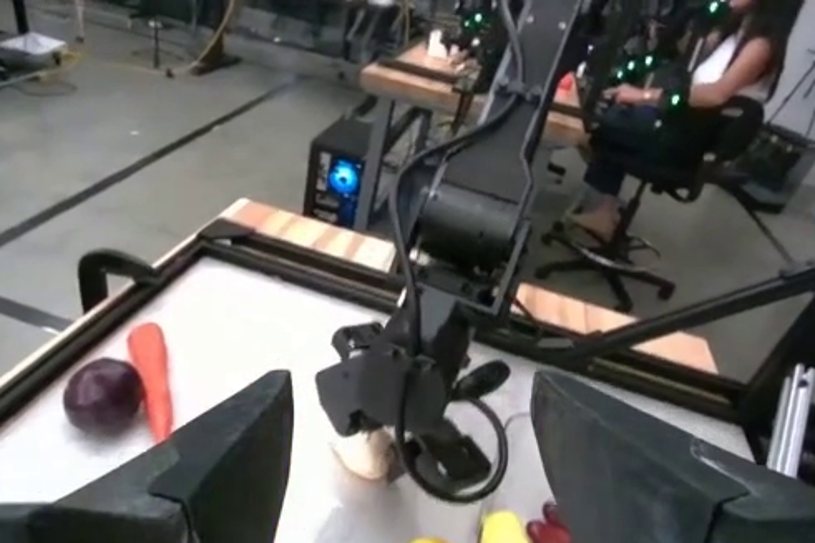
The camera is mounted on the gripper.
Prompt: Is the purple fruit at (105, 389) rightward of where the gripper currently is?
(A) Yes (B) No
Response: (B)

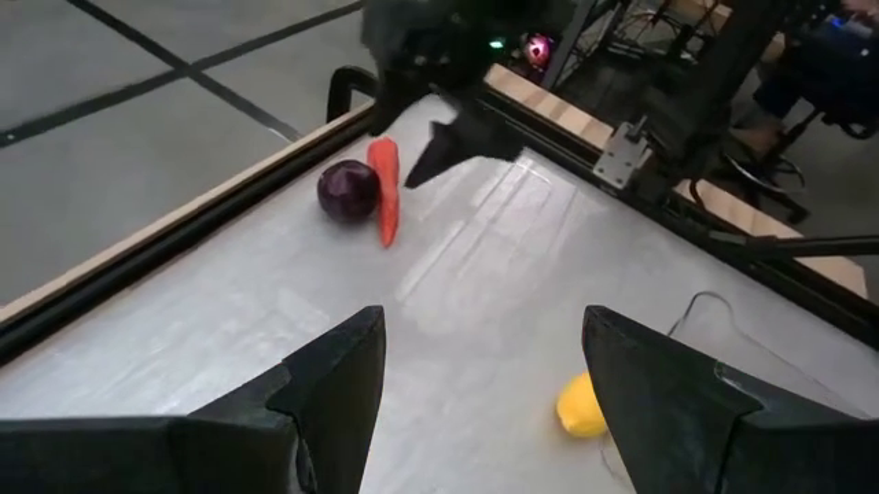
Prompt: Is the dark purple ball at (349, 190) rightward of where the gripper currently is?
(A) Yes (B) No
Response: (B)

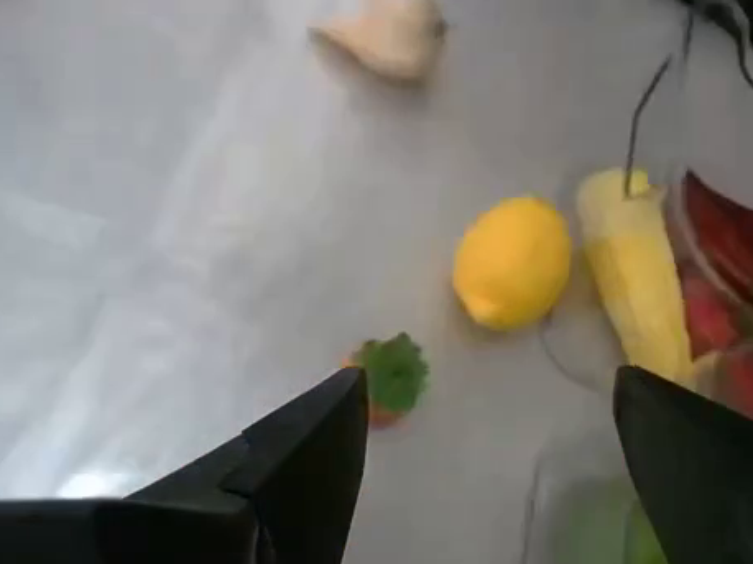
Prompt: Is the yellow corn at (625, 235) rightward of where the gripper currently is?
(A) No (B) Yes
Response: (B)

